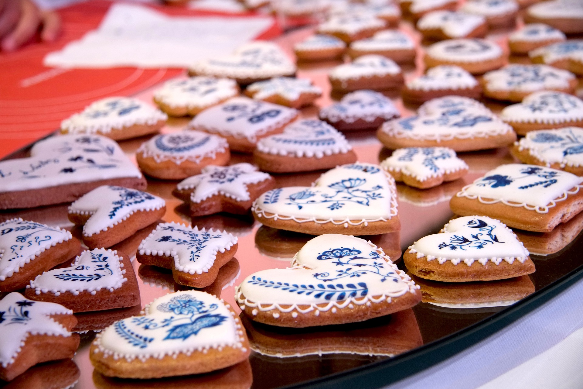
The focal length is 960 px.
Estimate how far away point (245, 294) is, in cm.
44.3
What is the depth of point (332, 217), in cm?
50.4
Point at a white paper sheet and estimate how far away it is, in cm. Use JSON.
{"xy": [156, 40], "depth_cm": 98.2}
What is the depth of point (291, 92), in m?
0.712
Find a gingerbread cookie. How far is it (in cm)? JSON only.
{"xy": [326, 286], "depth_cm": 43.7}
